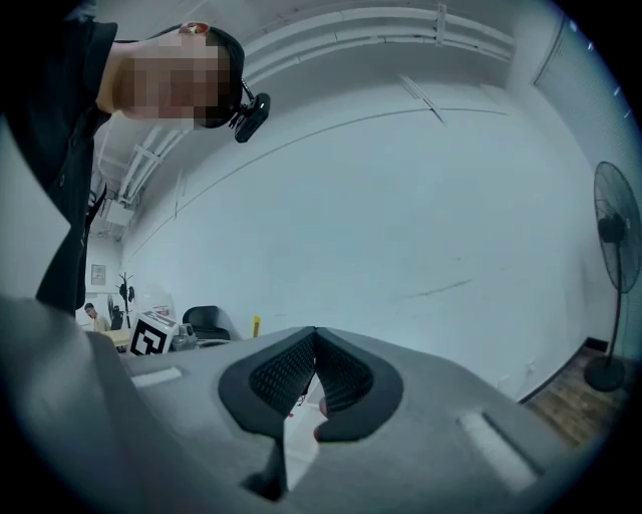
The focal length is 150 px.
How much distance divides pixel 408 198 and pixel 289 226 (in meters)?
0.627

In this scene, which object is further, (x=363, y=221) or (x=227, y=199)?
(x=227, y=199)

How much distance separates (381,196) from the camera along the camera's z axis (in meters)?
0.679

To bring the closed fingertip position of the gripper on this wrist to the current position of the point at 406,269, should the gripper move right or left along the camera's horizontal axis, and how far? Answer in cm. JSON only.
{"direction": "right", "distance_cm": 39.6}

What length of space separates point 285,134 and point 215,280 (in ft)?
3.857

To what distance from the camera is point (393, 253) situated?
64.5 centimetres

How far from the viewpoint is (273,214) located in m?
0.856

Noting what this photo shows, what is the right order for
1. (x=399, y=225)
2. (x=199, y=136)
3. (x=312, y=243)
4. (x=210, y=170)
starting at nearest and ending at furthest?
(x=399, y=225) < (x=312, y=243) < (x=210, y=170) < (x=199, y=136)

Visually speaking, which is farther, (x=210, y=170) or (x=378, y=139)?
(x=210, y=170)

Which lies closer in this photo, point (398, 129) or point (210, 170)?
point (398, 129)

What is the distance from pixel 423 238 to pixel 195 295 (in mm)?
1641

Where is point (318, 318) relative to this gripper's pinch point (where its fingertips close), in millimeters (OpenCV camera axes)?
(1, 265, 617)

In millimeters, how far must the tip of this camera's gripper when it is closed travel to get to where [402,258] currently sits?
649

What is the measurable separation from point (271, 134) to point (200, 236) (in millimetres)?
1005

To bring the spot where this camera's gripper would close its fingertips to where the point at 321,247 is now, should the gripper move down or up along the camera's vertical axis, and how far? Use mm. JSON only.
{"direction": "up", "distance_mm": 91}

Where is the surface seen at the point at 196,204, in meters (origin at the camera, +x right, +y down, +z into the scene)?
(-1.158, -0.477, 1.155)

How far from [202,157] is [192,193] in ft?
1.514

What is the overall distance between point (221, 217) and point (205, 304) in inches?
27.35

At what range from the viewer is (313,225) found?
773 millimetres

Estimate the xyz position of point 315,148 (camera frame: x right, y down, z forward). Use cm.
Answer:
(-2.5, -65.4, 81.6)

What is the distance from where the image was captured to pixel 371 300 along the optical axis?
0.657 meters

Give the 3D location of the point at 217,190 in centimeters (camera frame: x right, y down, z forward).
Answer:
(-84.9, -53.8, 106.4)

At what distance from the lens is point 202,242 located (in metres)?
1.061

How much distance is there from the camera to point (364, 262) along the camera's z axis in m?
0.682

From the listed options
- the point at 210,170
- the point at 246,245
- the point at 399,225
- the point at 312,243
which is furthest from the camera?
the point at 210,170

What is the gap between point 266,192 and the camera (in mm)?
889

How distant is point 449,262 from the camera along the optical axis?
22.08 inches
